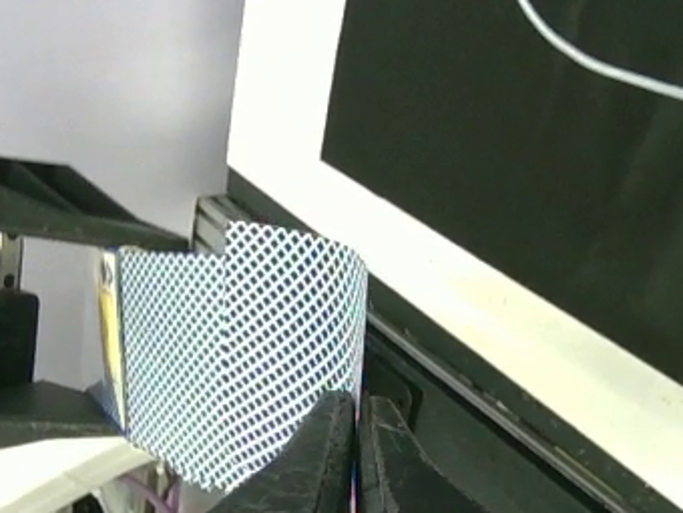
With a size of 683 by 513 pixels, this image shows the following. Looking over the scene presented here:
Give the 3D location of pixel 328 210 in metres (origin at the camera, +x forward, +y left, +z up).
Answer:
(0.642, 0.010, 0.036)

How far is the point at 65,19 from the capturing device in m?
0.709

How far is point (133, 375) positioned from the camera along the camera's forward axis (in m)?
0.252

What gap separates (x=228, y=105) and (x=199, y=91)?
3.4cm

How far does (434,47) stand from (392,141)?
0.244 ft

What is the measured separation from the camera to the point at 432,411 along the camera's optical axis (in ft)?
1.781

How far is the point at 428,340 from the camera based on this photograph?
1.787 ft

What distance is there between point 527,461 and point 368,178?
0.238 metres

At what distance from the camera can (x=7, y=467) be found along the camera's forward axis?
53.3 cm

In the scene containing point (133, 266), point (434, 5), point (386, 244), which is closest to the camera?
point (133, 266)

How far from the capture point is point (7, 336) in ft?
1.042

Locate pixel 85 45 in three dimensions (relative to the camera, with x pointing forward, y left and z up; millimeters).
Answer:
(725, 227, 187)

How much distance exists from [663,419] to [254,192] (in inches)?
18.12

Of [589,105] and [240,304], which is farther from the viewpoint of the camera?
[589,105]

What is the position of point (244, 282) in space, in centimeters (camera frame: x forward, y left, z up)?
(19.8, 2.4, -0.7)

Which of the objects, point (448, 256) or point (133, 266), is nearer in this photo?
point (133, 266)

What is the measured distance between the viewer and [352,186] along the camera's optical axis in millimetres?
609

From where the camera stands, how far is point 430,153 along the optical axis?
530 millimetres

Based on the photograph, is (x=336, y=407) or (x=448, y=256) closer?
(x=336, y=407)

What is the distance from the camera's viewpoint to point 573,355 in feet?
1.427

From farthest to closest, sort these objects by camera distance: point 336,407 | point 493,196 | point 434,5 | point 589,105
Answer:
point 434,5 → point 493,196 → point 589,105 → point 336,407

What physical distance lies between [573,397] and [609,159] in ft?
0.434

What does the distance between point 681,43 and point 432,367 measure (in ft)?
0.875
